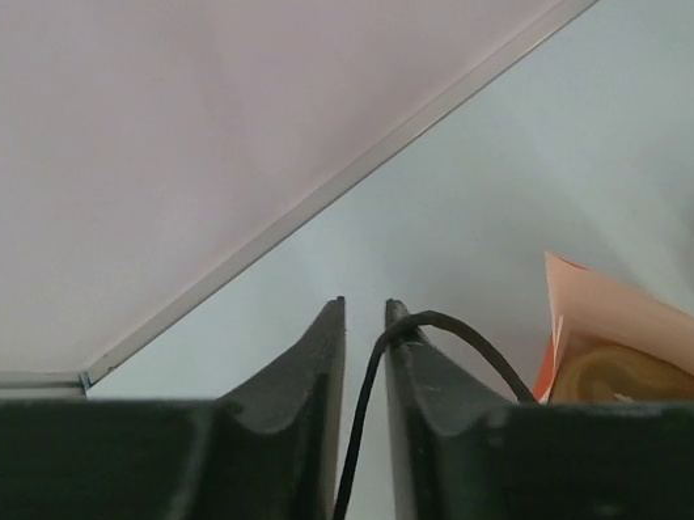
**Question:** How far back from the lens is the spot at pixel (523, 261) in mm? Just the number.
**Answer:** 431

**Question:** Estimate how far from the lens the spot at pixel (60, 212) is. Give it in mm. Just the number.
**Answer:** 423

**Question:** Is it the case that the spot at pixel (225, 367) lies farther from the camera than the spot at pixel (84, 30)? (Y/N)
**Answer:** Y

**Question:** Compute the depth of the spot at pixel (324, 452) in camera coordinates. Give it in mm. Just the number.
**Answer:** 77

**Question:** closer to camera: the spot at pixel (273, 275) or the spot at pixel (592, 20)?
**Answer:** spot at pixel (592, 20)

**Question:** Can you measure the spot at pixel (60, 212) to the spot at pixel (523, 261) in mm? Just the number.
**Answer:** 385

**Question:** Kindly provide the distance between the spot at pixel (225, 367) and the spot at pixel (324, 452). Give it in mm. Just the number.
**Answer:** 492

